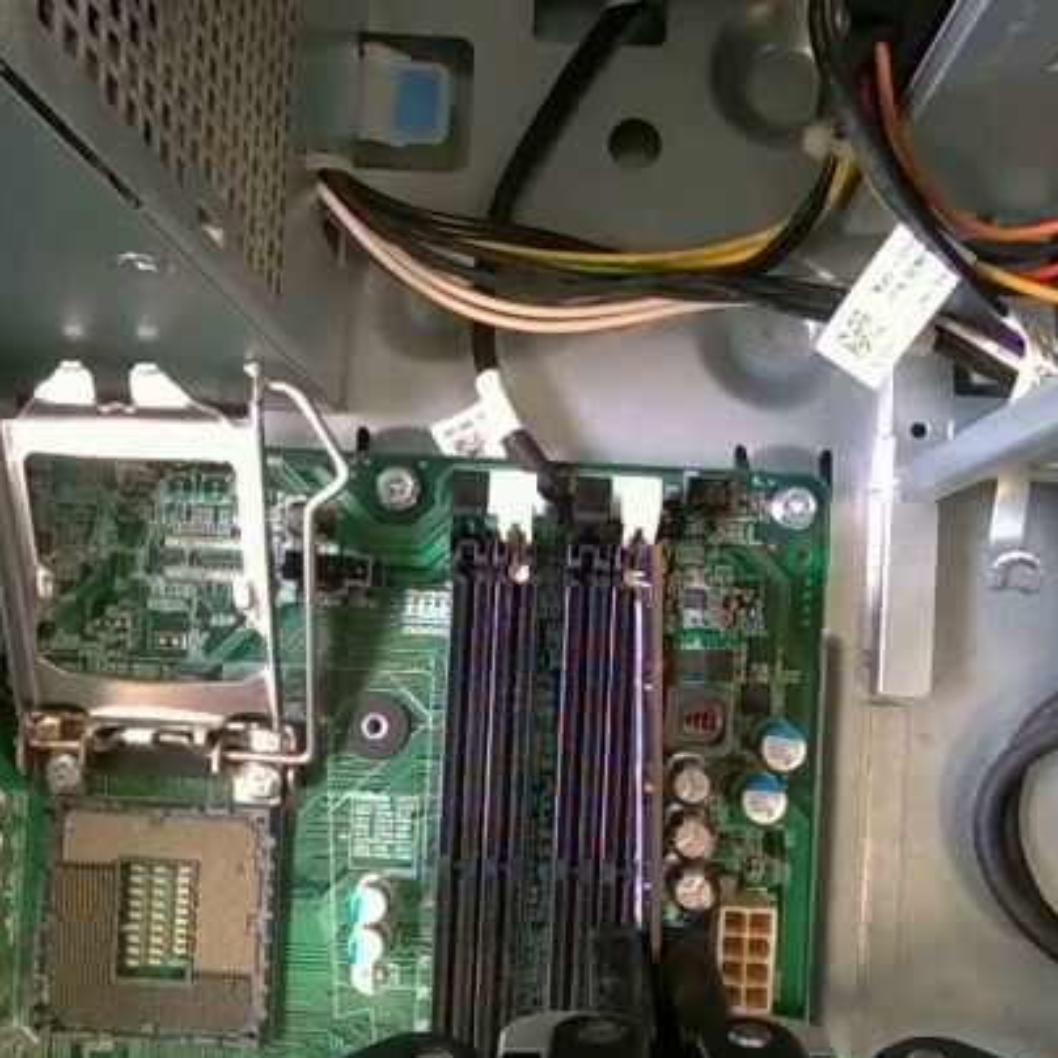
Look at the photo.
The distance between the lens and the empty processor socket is 7.4 inches.
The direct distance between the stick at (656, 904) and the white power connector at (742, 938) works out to 0.6 inches.
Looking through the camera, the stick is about 7.0 inches away.
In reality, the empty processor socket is 1.6 inches wide.
